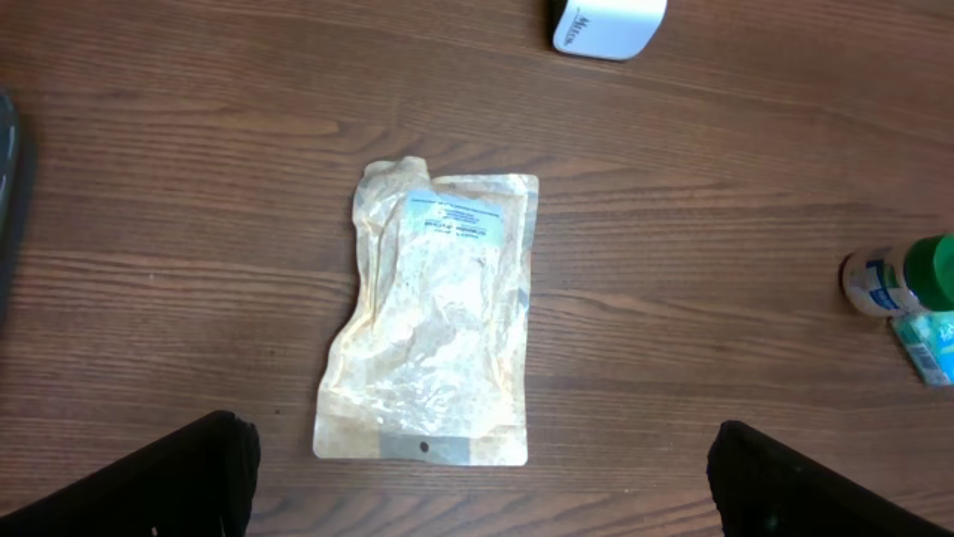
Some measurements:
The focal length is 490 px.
To separate the white barcode scanner at pixel (604, 30) from the pale pouch at pixel (422, 382) by inserting the gripper between them, on which side of the pale pouch at pixel (422, 382) does it enter in the image, right or left?

right

Scanning the image left to right, which of the white barcode scanner at pixel (604, 30) or the pale pouch at pixel (422, 382) would the arm reach last?

the white barcode scanner

If the photo were a map with north at the top, would the pale pouch at pixel (422, 382) be south of the white barcode scanner at pixel (604, 30)?

yes

If the robot must leave behind whichever item appears nearer the top of the photo, which of the white barcode scanner at pixel (604, 30) or the pale pouch at pixel (422, 382) does it take?

the pale pouch

